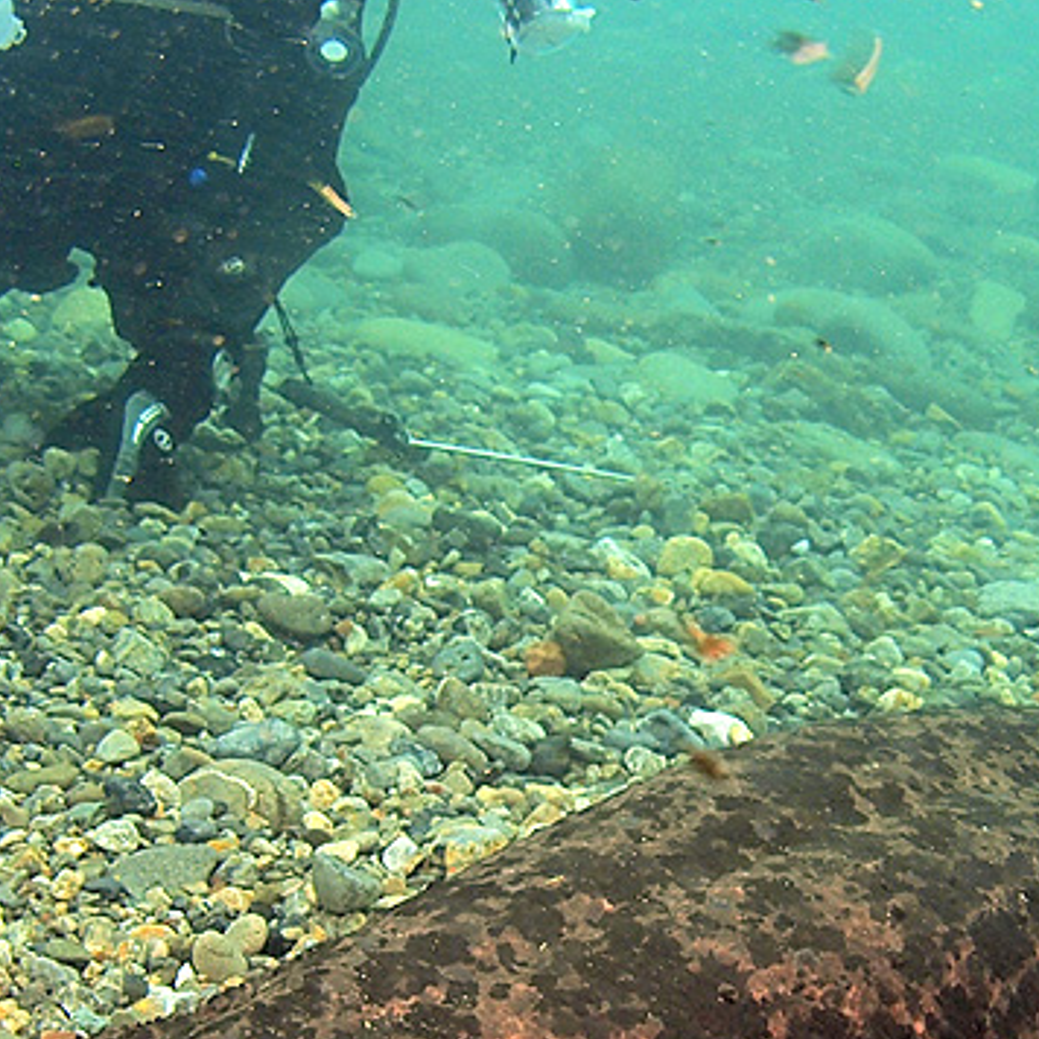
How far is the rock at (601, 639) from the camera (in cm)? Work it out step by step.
Edges: (583, 591), (619, 667)
Actual size ≈ 28.9 cm
Size in the image = sqrt((619 - 583)^2 + (667 - 591)^2) = 84 px
Focal length ≈ 1580 px
Distance from the camera = focal length * actual size / size in the image = 1580 * 28.9 / 84 = 543.6 cm
